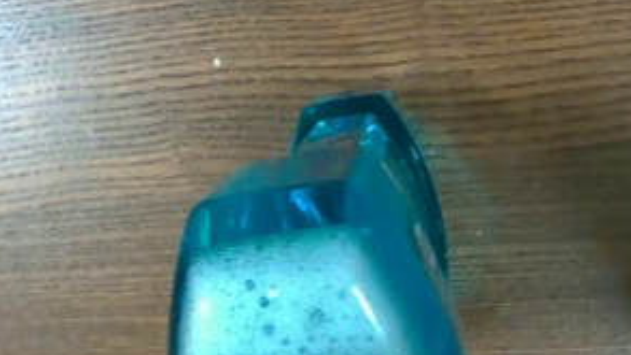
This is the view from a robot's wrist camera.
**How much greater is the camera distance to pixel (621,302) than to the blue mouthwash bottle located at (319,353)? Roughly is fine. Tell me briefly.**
It's 12 centimeters deeper.

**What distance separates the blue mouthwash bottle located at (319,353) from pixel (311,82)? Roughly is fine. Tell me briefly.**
My estimate is 13 centimeters.

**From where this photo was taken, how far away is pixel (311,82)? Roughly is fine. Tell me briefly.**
20 centimeters.

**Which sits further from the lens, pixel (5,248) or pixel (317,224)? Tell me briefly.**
Looks like pixel (5,248).

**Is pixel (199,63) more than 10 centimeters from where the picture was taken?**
Yep.

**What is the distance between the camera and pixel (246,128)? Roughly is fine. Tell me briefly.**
I'd say 21 centimeters.

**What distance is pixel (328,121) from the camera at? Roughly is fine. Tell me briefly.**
I'd say 19 centimeters.

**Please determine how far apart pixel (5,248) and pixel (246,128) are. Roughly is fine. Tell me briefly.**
I get 9 centimeters.

